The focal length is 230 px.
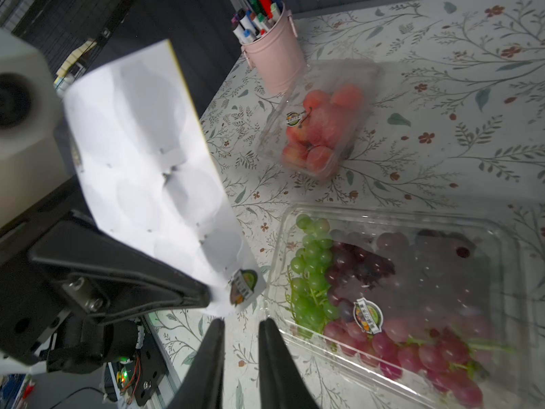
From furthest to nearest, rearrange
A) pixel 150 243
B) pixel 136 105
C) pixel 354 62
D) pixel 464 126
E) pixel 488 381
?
pixel 354 62, pixel 464 126, pixel 488 381, pixel 150 243, pixel 136 105

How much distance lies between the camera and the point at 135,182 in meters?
0.078

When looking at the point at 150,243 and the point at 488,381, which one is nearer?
the point at 150,243

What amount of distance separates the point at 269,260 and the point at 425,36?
40.3cm

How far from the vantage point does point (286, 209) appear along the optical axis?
0.372 m

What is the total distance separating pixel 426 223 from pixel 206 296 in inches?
10.69

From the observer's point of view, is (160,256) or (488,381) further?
(488,381)

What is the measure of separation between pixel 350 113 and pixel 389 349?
25.8 centimetres

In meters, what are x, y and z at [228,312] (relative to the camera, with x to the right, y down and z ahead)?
(-0.024, 0.052, 0.118)

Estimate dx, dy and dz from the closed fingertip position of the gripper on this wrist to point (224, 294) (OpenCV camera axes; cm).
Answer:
(-1.3, -0.8, 1.6)

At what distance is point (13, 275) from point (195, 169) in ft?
0.312

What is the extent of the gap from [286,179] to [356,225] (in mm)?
136

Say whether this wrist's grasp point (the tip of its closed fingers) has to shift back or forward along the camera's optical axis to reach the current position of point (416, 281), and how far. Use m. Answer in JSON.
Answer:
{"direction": "forward", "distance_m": 0.125}

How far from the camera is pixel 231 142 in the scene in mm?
508

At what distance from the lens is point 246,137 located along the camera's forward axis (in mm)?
493

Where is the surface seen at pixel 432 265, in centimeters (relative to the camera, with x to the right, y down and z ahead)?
(13.9, 5.0, 22.2)

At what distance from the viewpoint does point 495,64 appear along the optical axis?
0.321 metres

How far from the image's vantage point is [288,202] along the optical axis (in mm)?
381

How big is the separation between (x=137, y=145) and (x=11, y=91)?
5.2 cm

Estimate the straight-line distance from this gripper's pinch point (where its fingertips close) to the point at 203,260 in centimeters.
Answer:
3.3

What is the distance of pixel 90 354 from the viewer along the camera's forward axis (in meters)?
0.319

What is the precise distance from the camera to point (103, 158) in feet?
0.251

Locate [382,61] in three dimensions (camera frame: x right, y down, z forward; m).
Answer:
(0.179, -0.221, 0.403)

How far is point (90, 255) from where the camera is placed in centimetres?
9.6

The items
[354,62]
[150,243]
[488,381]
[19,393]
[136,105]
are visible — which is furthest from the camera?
[19,393]

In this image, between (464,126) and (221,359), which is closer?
(221,359)

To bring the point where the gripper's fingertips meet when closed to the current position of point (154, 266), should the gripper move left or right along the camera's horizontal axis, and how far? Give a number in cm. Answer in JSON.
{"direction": "left", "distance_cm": 4.5}
